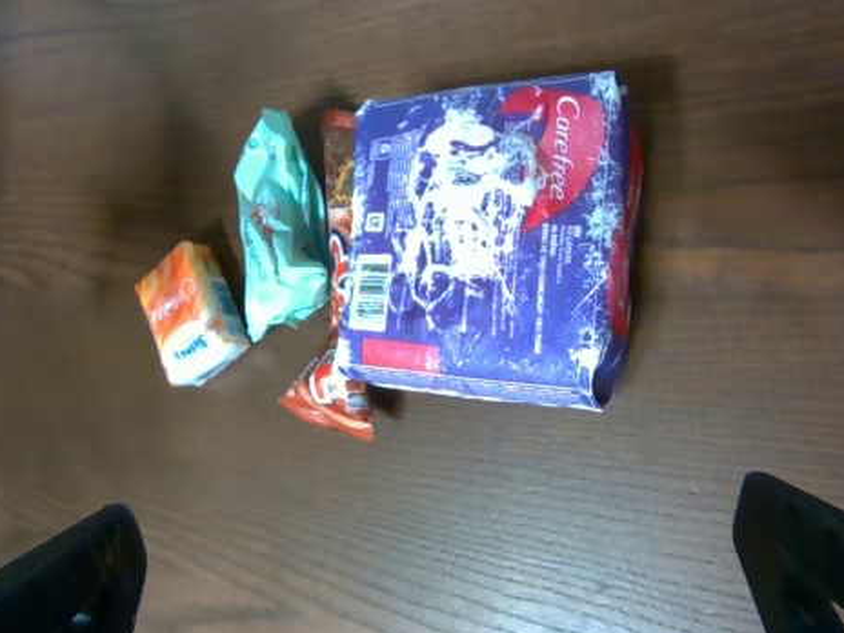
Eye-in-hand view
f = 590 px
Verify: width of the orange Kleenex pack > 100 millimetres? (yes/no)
No
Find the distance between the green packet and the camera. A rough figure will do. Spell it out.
Three hundred fourteen millimetres
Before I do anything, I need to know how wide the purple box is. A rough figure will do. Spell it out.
One hundred fifteen millimetres
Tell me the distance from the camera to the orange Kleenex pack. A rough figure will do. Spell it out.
Three hundred forty-one millimetres
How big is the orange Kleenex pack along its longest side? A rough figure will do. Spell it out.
Seventy-seven millimetres
